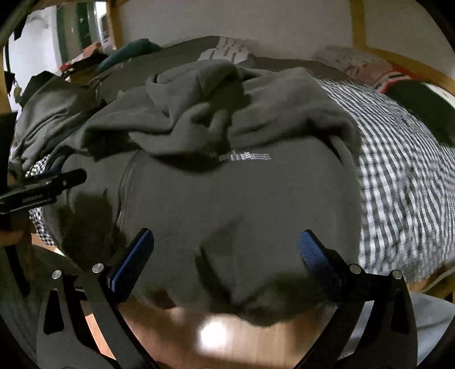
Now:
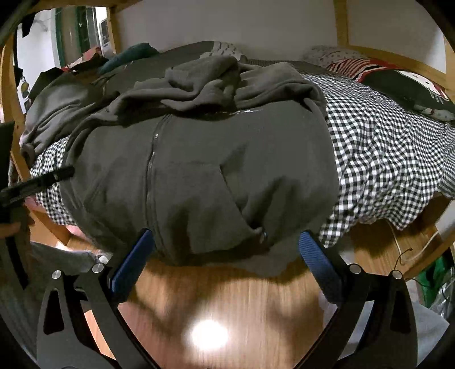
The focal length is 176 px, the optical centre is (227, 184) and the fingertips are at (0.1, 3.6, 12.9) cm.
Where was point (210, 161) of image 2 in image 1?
[188, 237]
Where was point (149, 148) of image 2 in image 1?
[116, 204]
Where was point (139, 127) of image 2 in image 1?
[109, 166]
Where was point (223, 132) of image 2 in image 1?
[207, 192]
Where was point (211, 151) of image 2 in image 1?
[190, 223]
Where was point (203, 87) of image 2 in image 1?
[180, 116]
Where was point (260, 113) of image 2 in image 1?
[266, 162]
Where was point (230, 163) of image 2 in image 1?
[216, 242]
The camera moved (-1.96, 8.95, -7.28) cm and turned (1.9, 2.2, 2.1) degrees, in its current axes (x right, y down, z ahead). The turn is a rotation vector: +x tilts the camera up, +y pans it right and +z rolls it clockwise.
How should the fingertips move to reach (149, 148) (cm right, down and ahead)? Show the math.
Same point in image 1: (116, 204)
Lens distortion: too large to triangulate
Estimated depth ~ 24.3 cm
Right of the camera ~ -11.7 cm
Down from the camera ~ -5.5 cm
Offset = (right, down, depth) - fingertips = (-11.7, -5.5, 24.3) - (0.1, 3.6, 12.9) = (-11.8, -9.1, 11.4) cm
If I closed now, would that point be between the fingertips? no
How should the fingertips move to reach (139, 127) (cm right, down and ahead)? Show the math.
Same point in image 1: (109, 166)
Lens distortion: too large to triangulate
Estimated depth ~ 26.9 cm
Right of the camera ~ -15.3 cm
Down from the camera ~ -10.1 cm
Offset = (right, down, depth) - fingertips = (-15.3, -10.1, 26.9) - (0.1, 3.6, 12.9) = (-15.4, -13.7, 14.0) cm
If I closed now, would that point be between the fingertips? no
